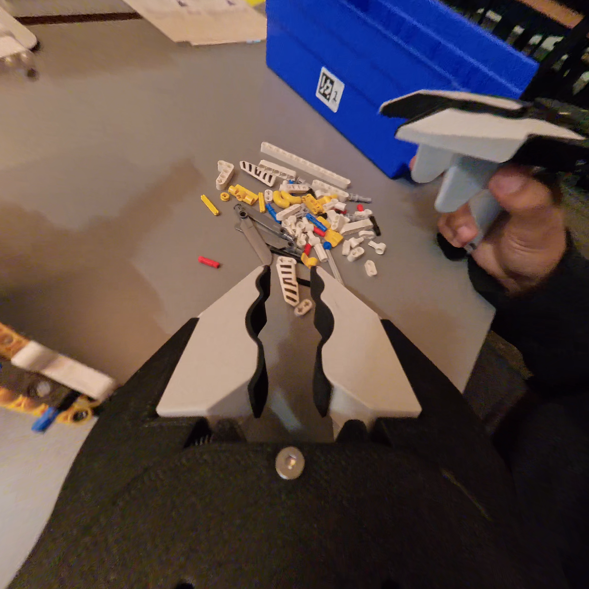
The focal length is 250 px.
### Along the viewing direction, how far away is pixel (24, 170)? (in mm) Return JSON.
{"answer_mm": 192}

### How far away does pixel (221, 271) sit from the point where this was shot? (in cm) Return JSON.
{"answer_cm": 19.1}

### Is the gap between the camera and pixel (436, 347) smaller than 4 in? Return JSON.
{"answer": false}

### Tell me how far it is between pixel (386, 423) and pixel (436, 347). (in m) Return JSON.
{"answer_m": 0.170}

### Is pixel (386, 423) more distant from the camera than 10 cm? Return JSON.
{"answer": false}

